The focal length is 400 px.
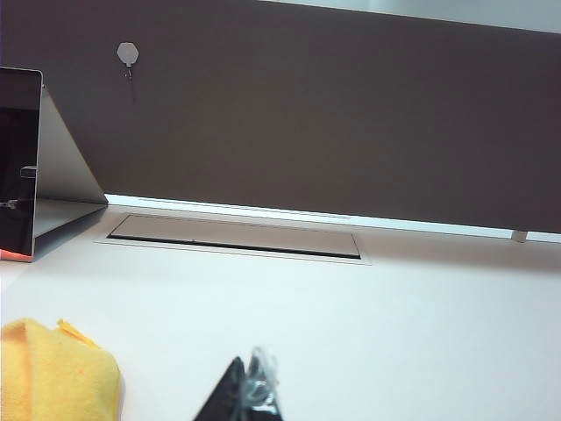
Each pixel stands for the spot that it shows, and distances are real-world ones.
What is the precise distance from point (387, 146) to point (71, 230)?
0.501m

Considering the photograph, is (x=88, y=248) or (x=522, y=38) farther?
(x=522, y=38)

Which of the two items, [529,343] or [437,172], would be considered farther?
[437,172]

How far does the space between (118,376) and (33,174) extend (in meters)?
0.298

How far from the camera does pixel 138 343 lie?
1.218 feet

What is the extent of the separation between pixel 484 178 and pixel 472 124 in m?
0.098

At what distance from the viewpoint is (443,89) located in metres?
0.621

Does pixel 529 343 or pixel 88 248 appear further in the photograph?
pixel 88 248

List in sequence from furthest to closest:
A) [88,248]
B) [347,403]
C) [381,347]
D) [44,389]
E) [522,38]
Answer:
[522,38]
[88,248]
[381,347]
[347,403]
[44,389]

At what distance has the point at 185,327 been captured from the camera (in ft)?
1.307

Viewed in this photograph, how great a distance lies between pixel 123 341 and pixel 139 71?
415 millimetres

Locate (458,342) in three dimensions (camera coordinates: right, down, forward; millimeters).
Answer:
(180, 139, 418)

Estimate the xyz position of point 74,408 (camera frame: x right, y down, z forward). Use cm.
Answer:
(-12.8, 12.1, 24.3)

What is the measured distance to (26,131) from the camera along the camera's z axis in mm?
478

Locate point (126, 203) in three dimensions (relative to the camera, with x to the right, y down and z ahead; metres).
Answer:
(-0.275, -0.011, 0.693)

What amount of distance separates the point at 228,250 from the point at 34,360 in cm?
31.7

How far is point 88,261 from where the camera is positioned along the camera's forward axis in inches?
19.80

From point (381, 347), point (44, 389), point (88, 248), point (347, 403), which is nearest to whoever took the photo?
point (44, 389)

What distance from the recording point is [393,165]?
0.666m

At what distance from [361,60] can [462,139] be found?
8.28 inches

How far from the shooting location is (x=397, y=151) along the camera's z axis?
2.159ft

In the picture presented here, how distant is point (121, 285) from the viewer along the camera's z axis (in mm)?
460

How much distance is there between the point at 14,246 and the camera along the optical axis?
1.591 ft
